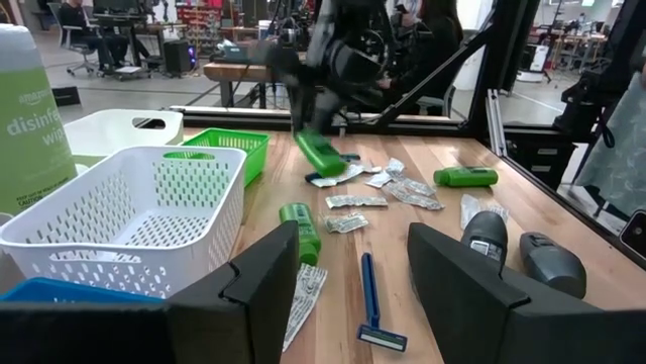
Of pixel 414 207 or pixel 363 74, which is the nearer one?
pixel 363 74

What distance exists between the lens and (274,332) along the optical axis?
7.5 centimetres

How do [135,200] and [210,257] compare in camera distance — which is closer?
[210,257]

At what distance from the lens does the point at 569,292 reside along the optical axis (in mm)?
286

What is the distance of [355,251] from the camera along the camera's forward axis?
0.350m

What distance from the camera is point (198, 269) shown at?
10.08 inches

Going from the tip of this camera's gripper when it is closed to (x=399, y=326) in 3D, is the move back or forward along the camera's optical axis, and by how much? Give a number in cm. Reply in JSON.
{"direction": "forward", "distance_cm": 15.8}

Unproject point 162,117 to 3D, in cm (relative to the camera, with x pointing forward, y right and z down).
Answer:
(57.4, -28.9, -11.7)

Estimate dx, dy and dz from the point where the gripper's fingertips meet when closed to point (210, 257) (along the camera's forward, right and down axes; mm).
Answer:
(148, -101, 38)

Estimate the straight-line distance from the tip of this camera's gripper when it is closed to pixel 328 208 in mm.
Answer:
328

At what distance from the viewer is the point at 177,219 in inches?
15.65

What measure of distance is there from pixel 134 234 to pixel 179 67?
4.086 m

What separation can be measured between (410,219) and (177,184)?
11.67 inches

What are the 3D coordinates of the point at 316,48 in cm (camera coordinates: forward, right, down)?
(39.2, -1.1, -16.4)

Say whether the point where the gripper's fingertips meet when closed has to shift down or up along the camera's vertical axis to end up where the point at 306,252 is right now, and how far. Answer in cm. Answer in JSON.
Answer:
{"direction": "down", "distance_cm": 4.7}

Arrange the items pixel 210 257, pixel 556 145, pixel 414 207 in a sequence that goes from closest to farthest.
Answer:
pixel 210 257 → pixel 414 207 → pixel 556 145

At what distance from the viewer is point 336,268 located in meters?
0.323

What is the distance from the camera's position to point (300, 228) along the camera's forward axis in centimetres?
35.3

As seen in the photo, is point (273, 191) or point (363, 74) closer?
point (363, 74)

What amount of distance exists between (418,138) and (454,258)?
0.672m

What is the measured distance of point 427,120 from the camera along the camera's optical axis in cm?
76.2

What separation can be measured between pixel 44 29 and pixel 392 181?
5.322m

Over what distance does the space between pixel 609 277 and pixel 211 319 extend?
0.422m

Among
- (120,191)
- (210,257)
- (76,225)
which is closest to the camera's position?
(210,257)

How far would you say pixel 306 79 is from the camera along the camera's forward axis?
402mm

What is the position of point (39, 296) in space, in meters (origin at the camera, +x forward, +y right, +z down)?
(0.218, -0.193, 0.076)

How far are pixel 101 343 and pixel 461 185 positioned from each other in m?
0.525
